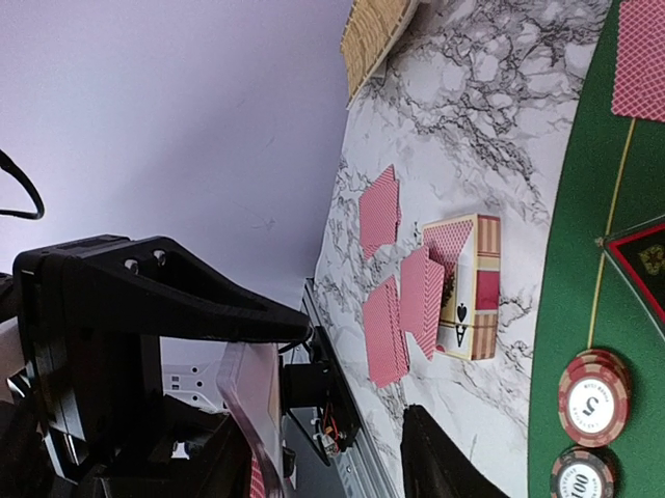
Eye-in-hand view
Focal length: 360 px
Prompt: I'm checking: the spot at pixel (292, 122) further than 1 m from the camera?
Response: No.

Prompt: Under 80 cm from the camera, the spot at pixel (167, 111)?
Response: Yes.

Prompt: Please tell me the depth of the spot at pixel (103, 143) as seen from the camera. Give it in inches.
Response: 18.1 in.

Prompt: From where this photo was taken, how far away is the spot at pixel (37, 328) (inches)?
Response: 3.6 in.

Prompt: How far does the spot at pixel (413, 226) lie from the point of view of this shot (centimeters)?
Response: 31.6 cm.

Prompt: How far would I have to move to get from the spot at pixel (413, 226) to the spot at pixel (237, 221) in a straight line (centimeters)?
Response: 34.0 cm.

